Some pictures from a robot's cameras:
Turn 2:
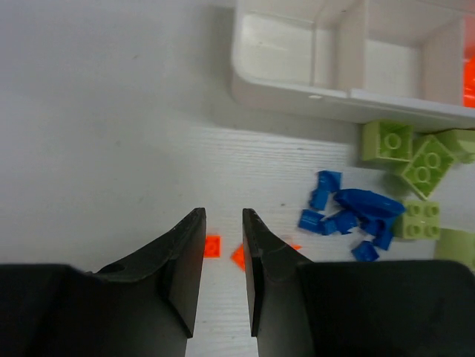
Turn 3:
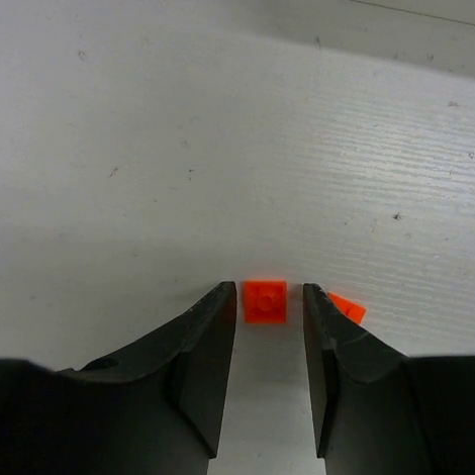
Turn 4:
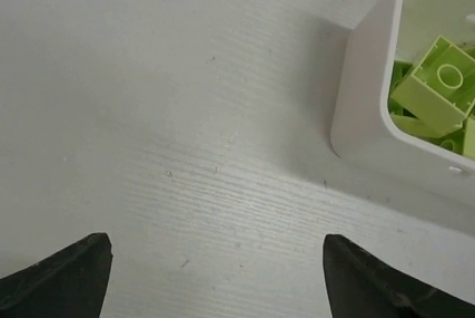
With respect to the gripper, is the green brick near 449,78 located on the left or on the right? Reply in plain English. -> My answer: right.
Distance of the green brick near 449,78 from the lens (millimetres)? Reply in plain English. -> About 205 mm from the camera.
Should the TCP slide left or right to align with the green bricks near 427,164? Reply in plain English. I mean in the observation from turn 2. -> Right!
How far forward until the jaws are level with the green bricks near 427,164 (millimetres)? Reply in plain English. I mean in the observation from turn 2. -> 79 mm.
